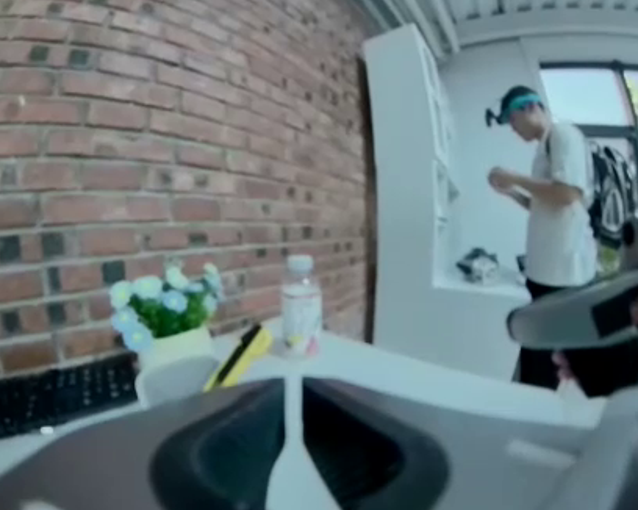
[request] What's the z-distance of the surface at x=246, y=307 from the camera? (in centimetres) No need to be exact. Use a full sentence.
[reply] From where the picture was taken, the surface at x=246, y=307 is about 57 centimetres away.
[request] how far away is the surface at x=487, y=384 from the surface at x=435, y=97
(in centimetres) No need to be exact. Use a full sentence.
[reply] The surface at x=435, y=97 and the surface at x=487, y=384 are 113 centimetres apart.
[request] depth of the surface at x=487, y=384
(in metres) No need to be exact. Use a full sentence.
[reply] The depth of the surface at x=487, y=384 is 0.30 metres.
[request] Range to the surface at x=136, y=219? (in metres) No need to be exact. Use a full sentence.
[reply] The surface at x=136, y=219 is at a depth of 0.36 metres.
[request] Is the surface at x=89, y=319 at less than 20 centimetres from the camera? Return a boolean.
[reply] False
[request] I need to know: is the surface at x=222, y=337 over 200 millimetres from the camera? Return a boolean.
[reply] True
